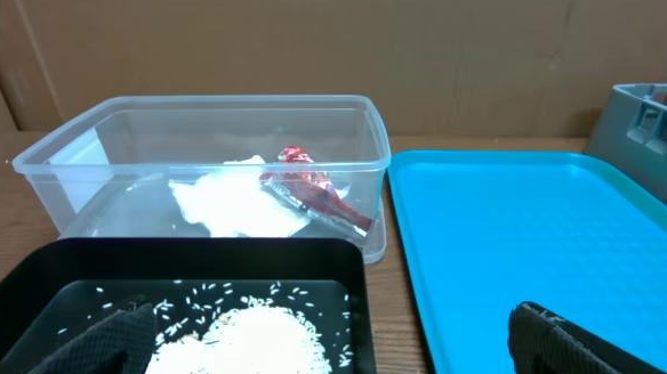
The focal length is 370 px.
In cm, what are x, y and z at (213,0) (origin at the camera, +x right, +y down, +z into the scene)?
(-17.0, -26.3, 52.0)

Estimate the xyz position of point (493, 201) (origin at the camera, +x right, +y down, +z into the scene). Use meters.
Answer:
(0.192, 0.017, 0.443)

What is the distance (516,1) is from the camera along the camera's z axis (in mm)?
512

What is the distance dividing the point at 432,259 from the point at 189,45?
0.465 m

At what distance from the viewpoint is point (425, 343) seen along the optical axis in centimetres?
27.6

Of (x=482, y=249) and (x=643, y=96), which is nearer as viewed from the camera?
(x=482, y=249)

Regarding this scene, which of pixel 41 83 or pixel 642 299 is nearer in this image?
pixel 642 299

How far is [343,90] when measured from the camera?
1.920ft

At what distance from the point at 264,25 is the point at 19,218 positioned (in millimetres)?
387

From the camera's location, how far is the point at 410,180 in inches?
19.00

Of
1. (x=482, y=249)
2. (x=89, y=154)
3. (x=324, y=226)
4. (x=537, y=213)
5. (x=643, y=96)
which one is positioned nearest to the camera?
(x=324, y=226)

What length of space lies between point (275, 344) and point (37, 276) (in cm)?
20.3

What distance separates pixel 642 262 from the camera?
1.146ft

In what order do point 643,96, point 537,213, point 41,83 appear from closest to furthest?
1. point 537,213
2. point 643,96
3. point 41,83

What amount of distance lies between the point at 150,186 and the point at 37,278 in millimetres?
116

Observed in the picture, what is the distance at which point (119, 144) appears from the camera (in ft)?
1.462

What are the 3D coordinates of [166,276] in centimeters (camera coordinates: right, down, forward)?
(-14.7, 7.9, 32.6)

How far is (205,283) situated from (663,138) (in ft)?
1.776

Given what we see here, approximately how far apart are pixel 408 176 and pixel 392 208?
8.2 centimetres

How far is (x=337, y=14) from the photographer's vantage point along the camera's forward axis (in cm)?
52.5

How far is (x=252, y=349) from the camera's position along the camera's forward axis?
0.266m

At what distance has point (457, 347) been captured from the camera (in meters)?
0.271

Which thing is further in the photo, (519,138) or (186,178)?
(519,138)
